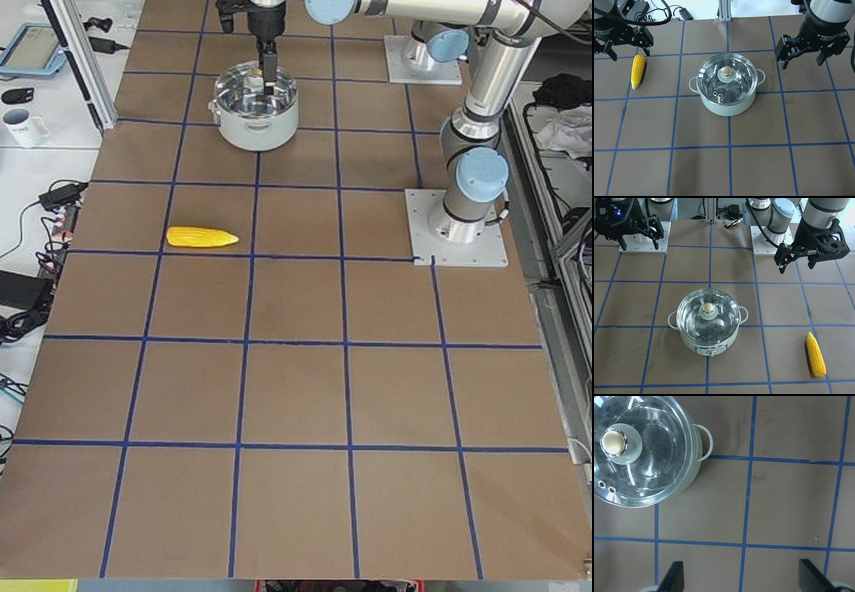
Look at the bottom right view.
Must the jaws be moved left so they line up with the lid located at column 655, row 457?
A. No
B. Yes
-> B
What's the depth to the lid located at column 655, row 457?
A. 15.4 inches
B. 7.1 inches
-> A
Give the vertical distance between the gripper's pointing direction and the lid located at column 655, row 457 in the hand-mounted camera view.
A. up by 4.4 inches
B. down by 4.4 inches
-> A
